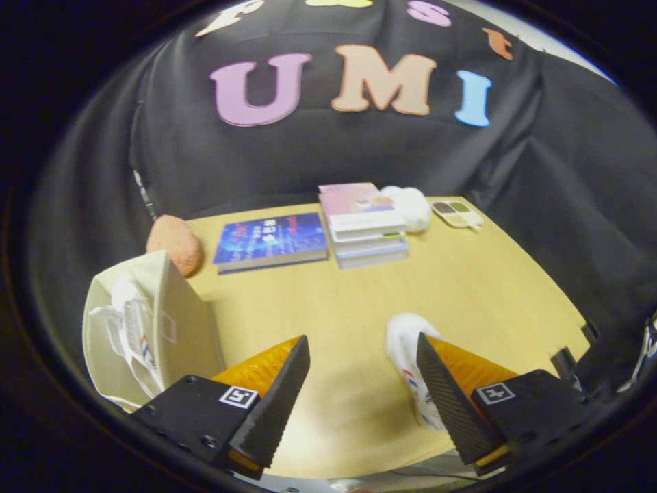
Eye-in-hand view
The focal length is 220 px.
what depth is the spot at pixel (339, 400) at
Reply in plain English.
The camera is 25 cm from the spot at pixel (339, 400).
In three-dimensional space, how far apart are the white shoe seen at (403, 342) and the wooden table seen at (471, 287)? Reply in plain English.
Roughly 24 cm.
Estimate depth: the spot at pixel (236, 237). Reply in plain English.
Depth: 53 cm.
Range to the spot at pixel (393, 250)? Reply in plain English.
That's 48 cm.
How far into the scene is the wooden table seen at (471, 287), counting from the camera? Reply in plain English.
I'd estimate 40 cm.
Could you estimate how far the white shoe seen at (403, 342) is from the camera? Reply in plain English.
Close to 28 cm.
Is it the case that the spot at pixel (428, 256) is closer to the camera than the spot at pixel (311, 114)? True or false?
True
